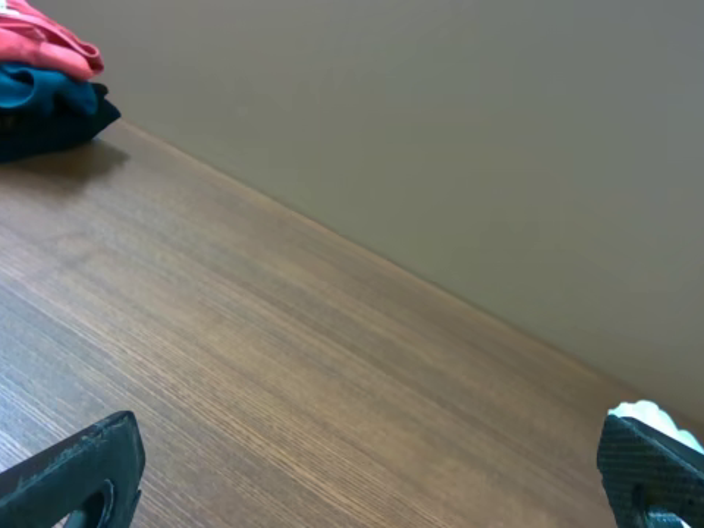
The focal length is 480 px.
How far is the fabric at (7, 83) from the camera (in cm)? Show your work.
Physical span ~ 4.5 cm
Endpoints: (6, 109), (8, 63)
Span in the image = sqrt((8 - 6)**2 + (109 - 63)**2) = 46 px
Depth = focal length * physical span / span in the image = 480 * 4.5 / 46 = 47.0 cm
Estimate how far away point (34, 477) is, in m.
0.07
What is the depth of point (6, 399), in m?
0.27
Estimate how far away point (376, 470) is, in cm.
33.1
